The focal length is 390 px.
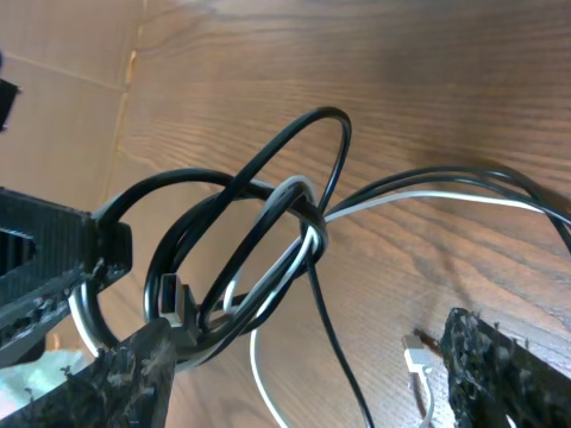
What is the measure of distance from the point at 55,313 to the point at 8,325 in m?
0.01

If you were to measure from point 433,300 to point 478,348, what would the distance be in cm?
18.0

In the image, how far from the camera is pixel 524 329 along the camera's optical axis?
209 millimetres

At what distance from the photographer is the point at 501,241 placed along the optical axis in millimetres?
223

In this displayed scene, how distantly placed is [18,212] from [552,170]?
242 millimetres

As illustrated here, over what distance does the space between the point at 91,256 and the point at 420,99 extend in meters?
0.25

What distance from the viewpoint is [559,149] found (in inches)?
8.06

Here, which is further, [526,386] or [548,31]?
[548,31]

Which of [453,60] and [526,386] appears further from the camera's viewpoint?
[453,60]

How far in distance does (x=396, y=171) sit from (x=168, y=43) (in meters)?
0.56

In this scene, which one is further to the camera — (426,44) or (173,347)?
(426,44)

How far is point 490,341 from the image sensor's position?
78mm

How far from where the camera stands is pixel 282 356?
14.14 inches

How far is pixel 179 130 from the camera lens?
23.55 inches

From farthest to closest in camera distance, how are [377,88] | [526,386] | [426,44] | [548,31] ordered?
1. [377,88]
2. [426,44]
3. [548,31]
4. [526,386]

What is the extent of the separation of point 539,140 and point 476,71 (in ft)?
0.21

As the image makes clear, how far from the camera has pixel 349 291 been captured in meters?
0.31

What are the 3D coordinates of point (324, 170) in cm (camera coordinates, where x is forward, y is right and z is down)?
(34.4, 3.5, -3.9)

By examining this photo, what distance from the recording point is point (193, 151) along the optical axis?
552 mm

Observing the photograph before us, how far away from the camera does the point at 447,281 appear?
245 millimetres

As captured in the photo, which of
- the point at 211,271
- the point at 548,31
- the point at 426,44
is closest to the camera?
the point at 548,31

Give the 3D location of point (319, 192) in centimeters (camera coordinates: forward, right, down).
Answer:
(34.6, 3.1, -2.0)

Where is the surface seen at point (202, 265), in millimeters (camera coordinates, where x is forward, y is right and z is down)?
(495, -104, 66)
